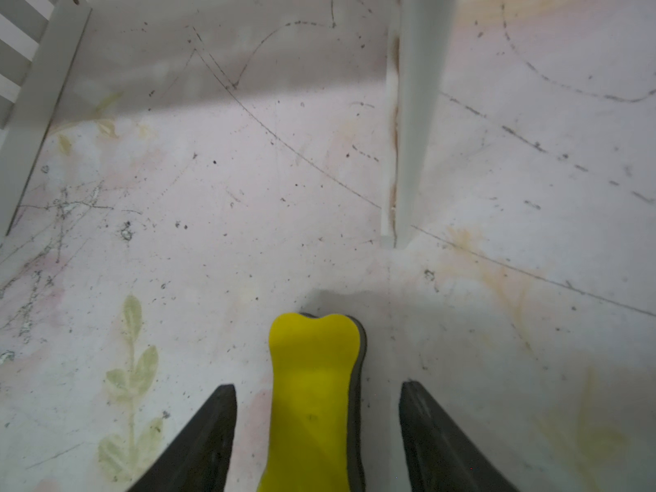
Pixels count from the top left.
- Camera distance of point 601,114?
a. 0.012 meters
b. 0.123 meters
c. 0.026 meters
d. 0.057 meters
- b.
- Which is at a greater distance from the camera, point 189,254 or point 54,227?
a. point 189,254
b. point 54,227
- b.
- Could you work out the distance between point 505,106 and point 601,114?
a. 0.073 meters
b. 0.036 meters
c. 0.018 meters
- b.
